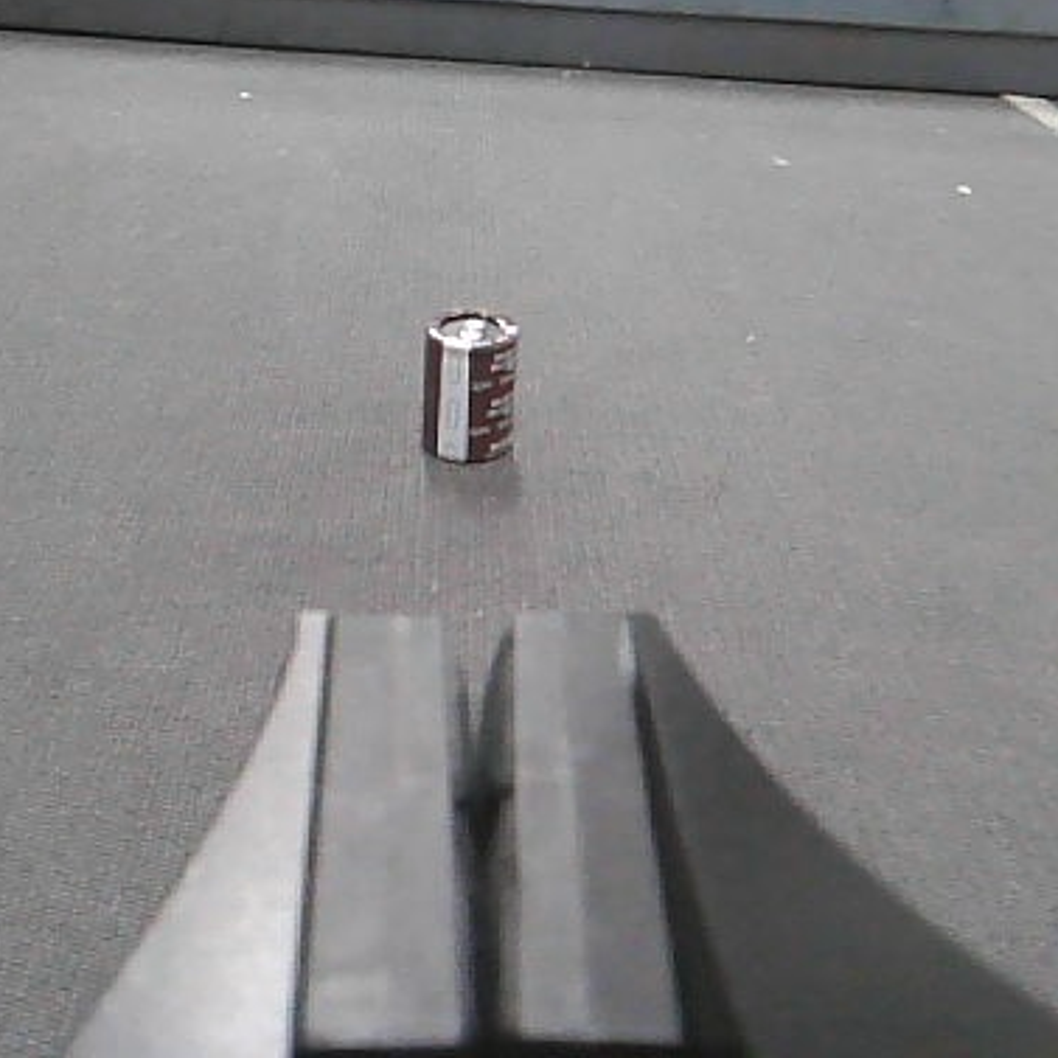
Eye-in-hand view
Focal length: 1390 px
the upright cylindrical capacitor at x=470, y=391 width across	3 cm.
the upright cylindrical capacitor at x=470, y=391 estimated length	5 cm.
